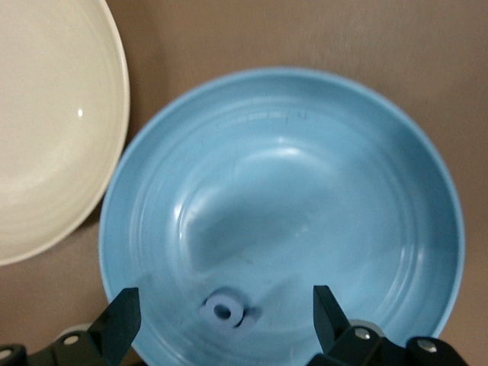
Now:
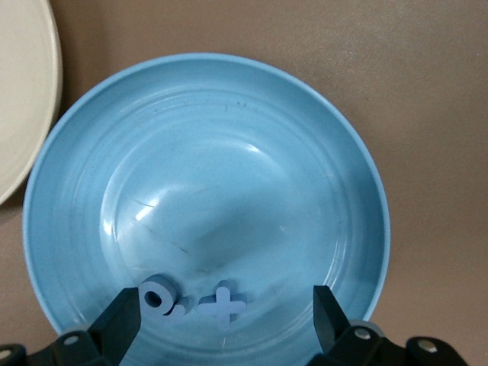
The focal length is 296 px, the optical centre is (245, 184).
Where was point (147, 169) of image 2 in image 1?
[210, 184]
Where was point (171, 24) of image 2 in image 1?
[227, 43]
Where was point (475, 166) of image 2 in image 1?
out of view
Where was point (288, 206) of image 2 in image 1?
[351, 213]
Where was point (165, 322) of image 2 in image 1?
[234, 334]
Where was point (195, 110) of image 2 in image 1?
[256, 124]
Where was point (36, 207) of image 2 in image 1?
[110, 226]
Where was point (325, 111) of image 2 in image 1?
[391, 118]
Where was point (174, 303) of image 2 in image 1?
[243, 314]
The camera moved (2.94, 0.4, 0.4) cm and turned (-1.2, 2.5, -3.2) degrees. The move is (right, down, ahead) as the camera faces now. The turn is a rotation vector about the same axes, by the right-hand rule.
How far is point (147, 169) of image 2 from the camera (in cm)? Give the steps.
Same point in image 1: (210, 184)
Lens distortion: small
Without the rotation = (210, 184) rotated by (1.2, -2.5, 3.2) degrees = (197, 175)
Shift in x = 197 - 147 = 50 px
Pixels from centre = 197 - 245 = -48 px
Depth = (focal length · move right - pixels from centre · move ahead) / shift = (296 · 2.94 - (-48) · 0.4) / 50 = (870.24 - (-19.2)) / 50 = 889.44 / 50 = 17.8 cm
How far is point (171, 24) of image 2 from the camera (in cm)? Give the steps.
Same point in image 1: (227, 43)
Lens distortion: small
Without the rotation = (227, 43) rotated by (1.2, -2.5, 3.2) degrees = (222, 34)
Shift in x = 222 - 171 = 51 px
Pixels from centre = 222 - 245 = -23 px
Depth = (focal length · move right - pixels from centre · move ahead) / shift = (296 · 2.94 - (-23) · 0.4) / 51 = (870.24 - (-9.2)) / 51 = 879.44 / 51 = 17.2 cm
